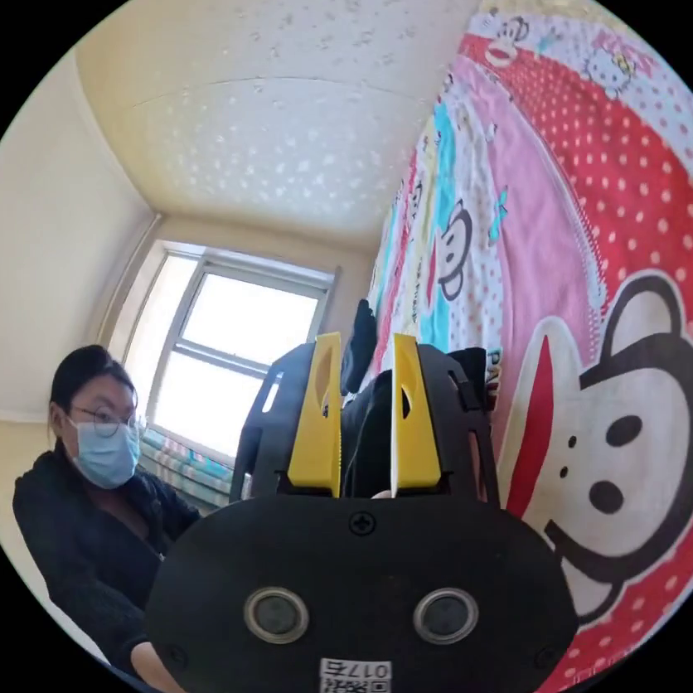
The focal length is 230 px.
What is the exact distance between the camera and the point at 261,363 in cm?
167.7

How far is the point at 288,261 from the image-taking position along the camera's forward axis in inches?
65.38

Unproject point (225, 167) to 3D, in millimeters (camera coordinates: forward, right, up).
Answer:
(1121, -795, 1136)

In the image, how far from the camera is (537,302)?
13.9cm

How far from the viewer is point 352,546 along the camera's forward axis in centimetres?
4.0

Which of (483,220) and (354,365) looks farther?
(354,365)

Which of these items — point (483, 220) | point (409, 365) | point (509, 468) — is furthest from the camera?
point (483, 220)

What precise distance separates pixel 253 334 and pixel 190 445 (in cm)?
93.5

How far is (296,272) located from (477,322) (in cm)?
172.0

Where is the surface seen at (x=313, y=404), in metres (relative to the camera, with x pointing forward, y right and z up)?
(0.082, -0.012, -0.021)

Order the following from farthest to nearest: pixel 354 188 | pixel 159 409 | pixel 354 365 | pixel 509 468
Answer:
1. pixel 159 409
2. pixel 354 188
3. pixel 354 365
4. pixel 509 468

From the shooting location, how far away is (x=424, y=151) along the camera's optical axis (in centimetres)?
63.4

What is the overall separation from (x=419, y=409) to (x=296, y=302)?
1.82 meters

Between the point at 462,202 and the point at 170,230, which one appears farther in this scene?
the point at 170,230

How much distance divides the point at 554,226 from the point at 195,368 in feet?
6.72

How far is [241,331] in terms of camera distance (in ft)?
5.67

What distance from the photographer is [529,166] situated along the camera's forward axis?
14.2 cm

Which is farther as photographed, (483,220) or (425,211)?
(425,211)

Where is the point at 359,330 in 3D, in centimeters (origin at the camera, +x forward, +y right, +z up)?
(84.4, 4.6, 5.9)

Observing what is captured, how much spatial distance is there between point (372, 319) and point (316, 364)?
838 millimetres

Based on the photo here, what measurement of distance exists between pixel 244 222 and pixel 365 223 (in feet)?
3.34

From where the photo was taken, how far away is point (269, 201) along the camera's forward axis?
4.549 feet

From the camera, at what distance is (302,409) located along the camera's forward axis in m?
0.08
